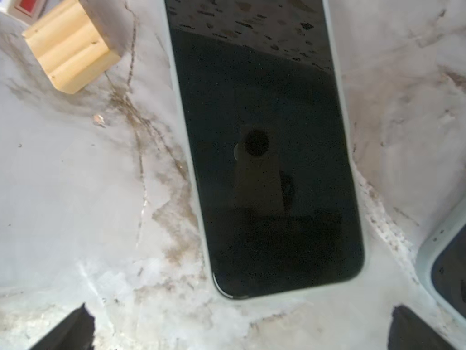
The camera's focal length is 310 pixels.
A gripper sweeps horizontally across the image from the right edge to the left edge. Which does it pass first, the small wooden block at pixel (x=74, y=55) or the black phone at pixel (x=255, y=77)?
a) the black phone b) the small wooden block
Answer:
a) the black phone
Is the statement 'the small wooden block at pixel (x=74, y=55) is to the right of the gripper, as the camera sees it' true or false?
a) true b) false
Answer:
b) false
